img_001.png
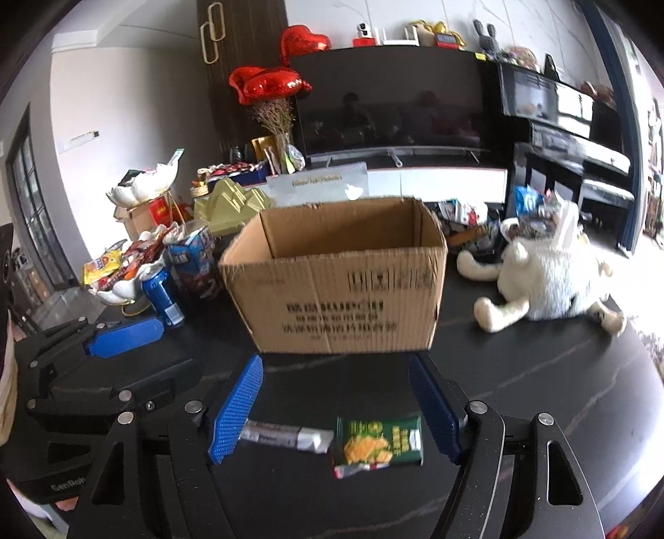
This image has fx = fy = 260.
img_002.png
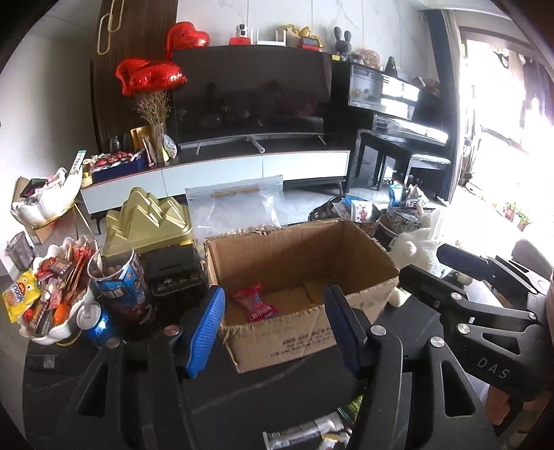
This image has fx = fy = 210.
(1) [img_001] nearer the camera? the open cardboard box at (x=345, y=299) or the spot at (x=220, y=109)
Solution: The open cardboard box at (x=345, y=299)
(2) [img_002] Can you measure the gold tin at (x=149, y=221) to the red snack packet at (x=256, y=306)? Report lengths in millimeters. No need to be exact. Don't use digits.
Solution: Two hundred fifty-nine millimetres
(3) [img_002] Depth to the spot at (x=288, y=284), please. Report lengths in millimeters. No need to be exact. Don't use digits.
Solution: Three hundred ninety-four millimetres
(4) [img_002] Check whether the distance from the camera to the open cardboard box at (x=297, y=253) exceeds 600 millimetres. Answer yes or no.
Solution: No
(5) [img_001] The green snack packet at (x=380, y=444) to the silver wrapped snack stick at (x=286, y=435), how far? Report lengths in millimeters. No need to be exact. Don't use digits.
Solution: Ninety-five millimetres
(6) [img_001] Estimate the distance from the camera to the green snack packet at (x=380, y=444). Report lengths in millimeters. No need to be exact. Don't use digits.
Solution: Two hundred eight millimetres
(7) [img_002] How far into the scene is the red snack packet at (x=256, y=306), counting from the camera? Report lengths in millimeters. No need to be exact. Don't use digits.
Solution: Three hundred thirty-nine millimetres
